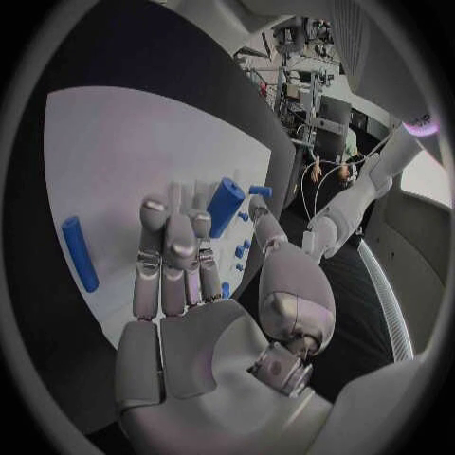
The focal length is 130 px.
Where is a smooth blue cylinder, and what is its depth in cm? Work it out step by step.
Location: (227, 196)
Edge pixels: (210, 201), (233, 215)
Apparent size = √((233 - 210)² + (215 - 201)²) = 27 px
True size ≈ 3.3 cm
Depth = focal length × true size / apparent size = 130 × 3.3 / 27 = 15.9 cm
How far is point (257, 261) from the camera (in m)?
0.583
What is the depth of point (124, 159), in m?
0.078
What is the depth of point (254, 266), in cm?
57.4
